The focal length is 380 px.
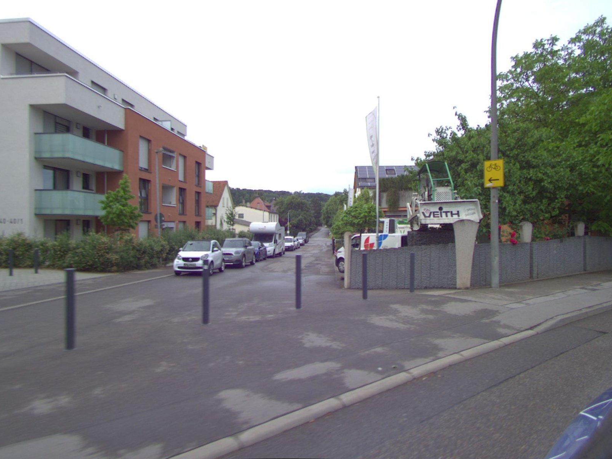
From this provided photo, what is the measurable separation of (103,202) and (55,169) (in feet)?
20.1

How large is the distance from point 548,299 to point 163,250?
54.7 ft

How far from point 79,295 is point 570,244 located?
49.0ft

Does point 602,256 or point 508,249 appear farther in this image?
point 602,256

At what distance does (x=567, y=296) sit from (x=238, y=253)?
50.1ft

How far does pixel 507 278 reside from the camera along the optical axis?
1042 cm

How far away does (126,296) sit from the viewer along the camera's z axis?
9.75 m

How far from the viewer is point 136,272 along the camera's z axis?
16.1 m

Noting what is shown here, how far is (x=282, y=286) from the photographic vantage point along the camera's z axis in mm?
12846

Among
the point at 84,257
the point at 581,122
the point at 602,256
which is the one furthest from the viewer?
the point at 581,122

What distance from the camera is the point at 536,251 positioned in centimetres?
1155

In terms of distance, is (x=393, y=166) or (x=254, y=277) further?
(x=393, y=166)

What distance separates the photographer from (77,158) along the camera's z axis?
1984 cm

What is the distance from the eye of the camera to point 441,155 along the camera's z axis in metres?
15.5

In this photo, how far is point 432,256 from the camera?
10201mm

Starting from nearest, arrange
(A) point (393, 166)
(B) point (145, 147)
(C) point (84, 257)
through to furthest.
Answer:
(C) point (84, 257) < (B) point (145, 147) < (A) point (393, 166)

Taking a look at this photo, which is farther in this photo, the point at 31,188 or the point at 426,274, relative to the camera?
the point at 31,188

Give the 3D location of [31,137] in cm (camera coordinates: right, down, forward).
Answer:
(-1431, -460, 1904)

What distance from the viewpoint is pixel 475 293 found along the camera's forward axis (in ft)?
26.7

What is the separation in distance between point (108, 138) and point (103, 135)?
49cm

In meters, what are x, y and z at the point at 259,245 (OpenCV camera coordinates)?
(-3.39, 1.13, 27.38)

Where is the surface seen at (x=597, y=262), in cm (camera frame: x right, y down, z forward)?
(1033, 114, 1402)

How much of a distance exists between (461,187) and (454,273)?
573 centimetres
